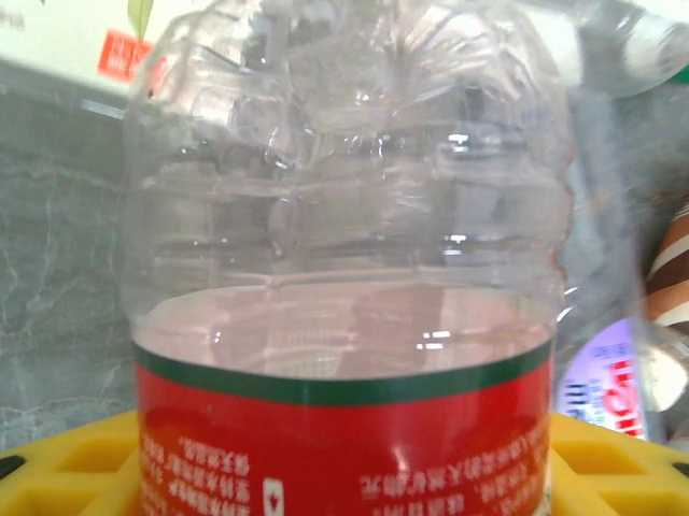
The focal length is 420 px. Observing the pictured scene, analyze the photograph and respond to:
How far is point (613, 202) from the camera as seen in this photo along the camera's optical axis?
222mm

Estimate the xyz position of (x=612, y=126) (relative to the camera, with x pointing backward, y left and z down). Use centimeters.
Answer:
(-22.7, -14.8, -7.2)

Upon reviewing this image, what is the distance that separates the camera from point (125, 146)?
148mm

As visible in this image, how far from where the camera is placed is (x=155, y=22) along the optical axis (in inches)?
4.19

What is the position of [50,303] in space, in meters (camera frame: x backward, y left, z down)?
(-0.136, 0.094, 0.015)

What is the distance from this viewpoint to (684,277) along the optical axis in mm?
193

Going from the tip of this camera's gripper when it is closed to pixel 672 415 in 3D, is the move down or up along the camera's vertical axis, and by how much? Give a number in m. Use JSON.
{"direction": "down", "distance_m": 0.045}

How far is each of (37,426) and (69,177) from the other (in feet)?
0.27

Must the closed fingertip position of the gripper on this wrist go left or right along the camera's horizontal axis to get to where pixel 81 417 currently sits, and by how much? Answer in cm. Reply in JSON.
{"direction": "left", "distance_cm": 8.5}

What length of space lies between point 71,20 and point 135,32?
0.01 metres

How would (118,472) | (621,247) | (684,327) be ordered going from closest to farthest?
(118,472) → (684,327) → (621,247)

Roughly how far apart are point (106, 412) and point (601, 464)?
0.14 metres

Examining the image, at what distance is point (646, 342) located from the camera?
185 mm

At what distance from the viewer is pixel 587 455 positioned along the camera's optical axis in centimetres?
7.1

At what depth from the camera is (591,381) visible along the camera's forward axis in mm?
137

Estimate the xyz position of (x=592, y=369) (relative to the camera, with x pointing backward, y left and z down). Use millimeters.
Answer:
(-138, -83, 36)

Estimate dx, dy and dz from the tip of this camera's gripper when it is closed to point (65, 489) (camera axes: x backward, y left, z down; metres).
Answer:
(0.035, 0.039, -0.003)

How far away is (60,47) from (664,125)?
0.954ft

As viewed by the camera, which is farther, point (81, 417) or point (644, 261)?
point (644, 261)

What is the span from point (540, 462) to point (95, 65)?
0.407 feet

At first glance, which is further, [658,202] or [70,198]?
[658,202]

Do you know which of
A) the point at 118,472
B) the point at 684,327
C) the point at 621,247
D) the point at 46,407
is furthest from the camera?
the point at 621,247

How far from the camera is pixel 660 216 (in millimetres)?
232

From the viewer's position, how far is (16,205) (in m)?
0.14

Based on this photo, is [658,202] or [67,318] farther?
[658,202]

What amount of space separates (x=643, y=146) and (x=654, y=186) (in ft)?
0.07

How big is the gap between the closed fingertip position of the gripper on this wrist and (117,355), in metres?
0.09
